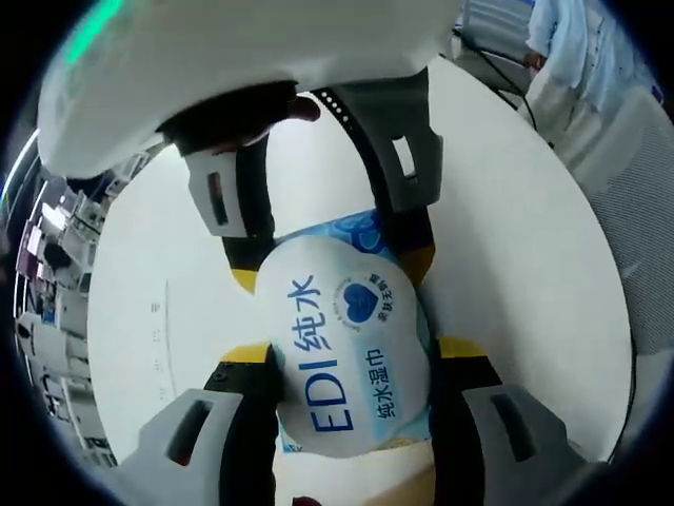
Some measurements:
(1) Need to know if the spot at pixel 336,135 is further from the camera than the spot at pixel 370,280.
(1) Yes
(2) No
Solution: 1
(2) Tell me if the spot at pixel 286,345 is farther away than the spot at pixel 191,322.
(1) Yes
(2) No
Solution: 2
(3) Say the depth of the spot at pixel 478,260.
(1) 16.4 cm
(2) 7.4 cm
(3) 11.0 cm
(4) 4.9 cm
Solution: 1
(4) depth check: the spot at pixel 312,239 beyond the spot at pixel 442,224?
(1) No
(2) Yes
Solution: 1
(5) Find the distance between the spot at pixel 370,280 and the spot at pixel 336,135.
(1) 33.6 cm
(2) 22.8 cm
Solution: 2
